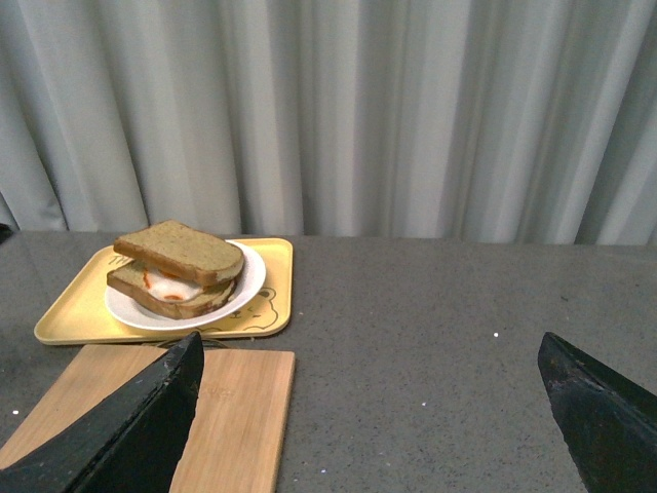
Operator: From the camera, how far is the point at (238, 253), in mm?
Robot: 533 mm
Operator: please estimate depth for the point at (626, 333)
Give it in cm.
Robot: 50.0 cm
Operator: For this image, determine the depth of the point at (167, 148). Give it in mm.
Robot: 647 mm
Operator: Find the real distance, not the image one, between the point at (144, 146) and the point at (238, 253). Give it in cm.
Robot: 28.3 cm
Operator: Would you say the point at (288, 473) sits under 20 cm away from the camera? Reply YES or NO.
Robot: NO
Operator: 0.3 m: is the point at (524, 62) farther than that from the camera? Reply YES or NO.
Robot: YES
